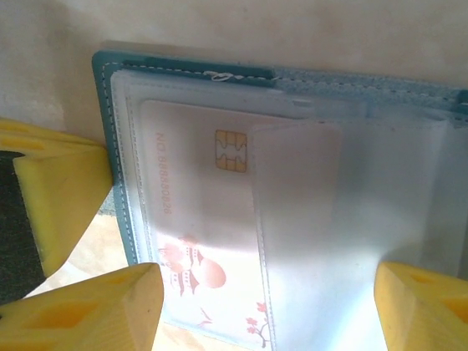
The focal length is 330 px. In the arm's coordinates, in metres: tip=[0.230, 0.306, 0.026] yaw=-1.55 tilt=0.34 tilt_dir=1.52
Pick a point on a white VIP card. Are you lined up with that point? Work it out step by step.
White VIP card: pixel (194, 158)
Where the gripper would land: (275, 265)
Offset right in the picture ≈ -0.025 m
Offset up in the picture ≈ 0.031 m
Picture right, in the arm's axes = (cos(yaw), sin(yaw)) = (cos(-1.55), sin(-1.55)) = (0.021, -1.000)
Picture up, in the arm's axes = (-sin(yaw), cos(yaw)) = (1.000, 0.021)
Move = offset right * picture right + offset up * picture up = -0.025 * (0.021, -1.000) + 0.031 * (1.000, 0.021) = (0.030, 0.026) m
Target = tip + move = (0.230, 0.306) + (0.030, 0.026) = (0.260, 0.332) m
Distance to move = sqrt(0.030^2 + 0.026^2) = 0.040 m
Lined up (within 0.02 m)? 0.040 >= 0.02, so no
